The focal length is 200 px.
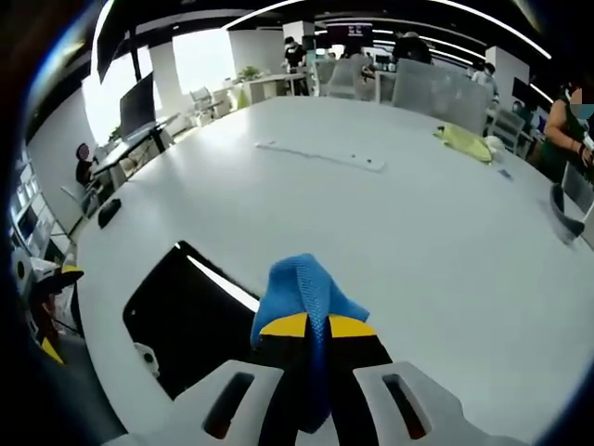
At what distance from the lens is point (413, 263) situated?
0.20 meters

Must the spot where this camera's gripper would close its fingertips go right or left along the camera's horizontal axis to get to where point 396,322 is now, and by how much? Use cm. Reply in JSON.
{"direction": "right", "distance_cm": 7.1}

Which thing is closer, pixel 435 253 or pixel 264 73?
pixel 435 253

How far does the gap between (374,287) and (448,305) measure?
90mm

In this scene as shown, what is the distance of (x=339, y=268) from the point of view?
205mm

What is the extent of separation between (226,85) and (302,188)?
4.66 meters

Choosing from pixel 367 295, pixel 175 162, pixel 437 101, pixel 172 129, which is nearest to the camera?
pixel 367 295

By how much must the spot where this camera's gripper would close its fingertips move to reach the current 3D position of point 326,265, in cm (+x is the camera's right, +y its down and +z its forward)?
(0.7, -1.5, 8.2)

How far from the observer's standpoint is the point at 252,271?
0.684 feet

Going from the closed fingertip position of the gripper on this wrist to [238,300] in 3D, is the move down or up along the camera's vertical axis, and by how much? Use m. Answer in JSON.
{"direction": "down", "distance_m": 0.019}

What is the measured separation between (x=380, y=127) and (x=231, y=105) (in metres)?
4.56

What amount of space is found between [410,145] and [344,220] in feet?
1.05

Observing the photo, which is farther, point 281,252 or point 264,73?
point 264,73

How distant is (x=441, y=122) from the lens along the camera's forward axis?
23.16 inches

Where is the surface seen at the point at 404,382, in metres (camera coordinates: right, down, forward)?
(0.032, 0.053, 0.045)

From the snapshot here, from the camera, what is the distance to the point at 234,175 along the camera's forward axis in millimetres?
352

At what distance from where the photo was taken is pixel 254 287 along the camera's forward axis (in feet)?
0.64

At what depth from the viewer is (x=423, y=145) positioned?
16.19 inches

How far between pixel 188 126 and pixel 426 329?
5182 mm

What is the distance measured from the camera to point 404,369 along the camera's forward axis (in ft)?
0.17

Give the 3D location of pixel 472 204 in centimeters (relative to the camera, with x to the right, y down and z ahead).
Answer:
(29.0, -4.0, 25.8)

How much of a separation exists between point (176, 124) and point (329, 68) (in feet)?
12.55

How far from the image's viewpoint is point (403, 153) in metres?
0.38

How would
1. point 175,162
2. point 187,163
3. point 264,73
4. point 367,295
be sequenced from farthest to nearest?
point 264,73
point 175,162
point 187,163
point 367,295

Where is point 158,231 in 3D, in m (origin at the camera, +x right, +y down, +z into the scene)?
(-0.262, 0.007, 0.265)

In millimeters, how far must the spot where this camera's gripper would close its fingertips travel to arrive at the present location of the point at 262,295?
85
